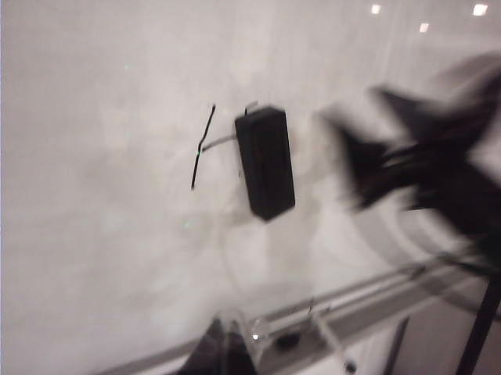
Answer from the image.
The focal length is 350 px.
### Q: how far are the fingertips from the whiteboard near column 109, row 233 in centimeters? Leave out the unit.
27.4

### Would a move to the left bring the gripper in line with the thin black marker stroke near column 203, row 148? (Y/N)
Y

### How far forward of the tool tip is the thin black marker stroke near column 203, row 148, along the tool axis in centimeters? Leave out the unit.
27.1

